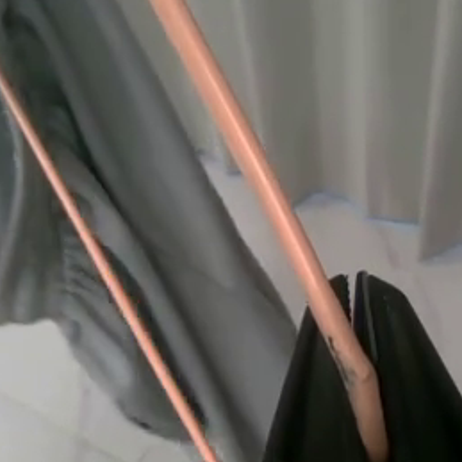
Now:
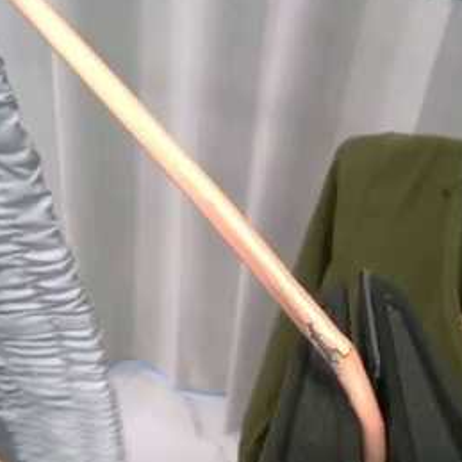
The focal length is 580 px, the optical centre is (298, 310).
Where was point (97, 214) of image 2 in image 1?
[272, 42]
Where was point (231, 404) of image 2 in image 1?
[425, 232]
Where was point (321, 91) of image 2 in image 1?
out of view
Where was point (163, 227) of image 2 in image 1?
[341, 45]
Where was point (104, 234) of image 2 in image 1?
[281, 63]
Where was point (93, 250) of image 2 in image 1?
[273, 82]
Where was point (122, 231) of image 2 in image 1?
[299, 56]
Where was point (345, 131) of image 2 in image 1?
out of view
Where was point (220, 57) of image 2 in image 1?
out of view
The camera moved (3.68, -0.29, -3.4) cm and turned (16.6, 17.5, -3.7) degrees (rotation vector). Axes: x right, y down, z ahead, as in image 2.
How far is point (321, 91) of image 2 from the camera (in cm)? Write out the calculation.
Match in image 1: out of view, so can't triangulate
Depth by eye ≈ 97.1 cm
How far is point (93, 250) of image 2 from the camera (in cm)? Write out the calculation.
Match in image 1: (273, 82)
Lens distortion: small
Without the rotation = (273, 82) rotated by (-16.6, -17.5, 3.7) degrees = (104, 248)
Parallax in x = 104 − 93 = 11 px
Pixels from centre = 104 − 298 = -194 px
Depth = (focal length × move right − pixels from centre × move ahead) / parallax = (580 × 3.68 − (-194) × (-3.4)) / 11 = (2134.4 − 659.6) / 11 = 1474.8 / 11 = 134.1 cm
